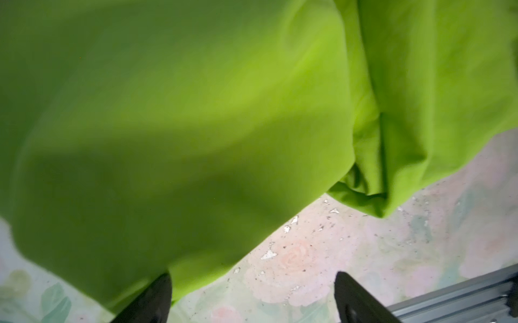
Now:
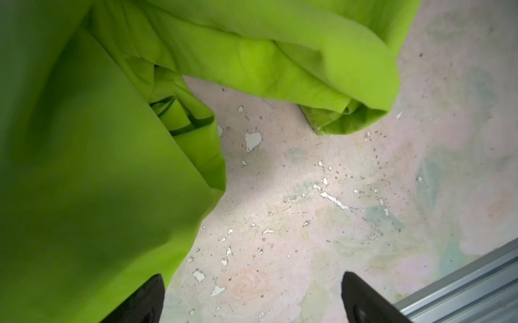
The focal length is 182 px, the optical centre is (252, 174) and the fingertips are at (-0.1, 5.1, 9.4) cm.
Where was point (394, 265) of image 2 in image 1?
[411, 270]
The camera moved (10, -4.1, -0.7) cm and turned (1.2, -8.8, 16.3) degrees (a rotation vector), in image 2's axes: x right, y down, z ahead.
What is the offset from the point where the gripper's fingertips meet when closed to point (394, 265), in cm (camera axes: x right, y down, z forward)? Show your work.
In image 1: (411, 270)
Lens distortion: small
Corrected for the turn = (411, 270) rotated by (-1.2, 8.8, -16.3) degrees = (498, 230)
Parallax in x = 498 − 394 = 104 px
Pixels from centre = 498 − 252 = 246 px
Depth = (focal length × move right − pixels from centre × move ahead) / parallax = (182 × 10 − 246 × (-0.7)) / 104 = (1820 − (-172.2)) / 104 = 1992.2 / 104 = 19.2 cm
Right of the camera ≈ 15.1 cm
Down from the camera ≈ 8.9 cm
Offset = (right, down, depth) − fingertips = (15.1, 8.9, 19.2) − (-0.1, 5.1, 9.4) = (15.2, 3.8, 9.8) cm
Between the fingers? no
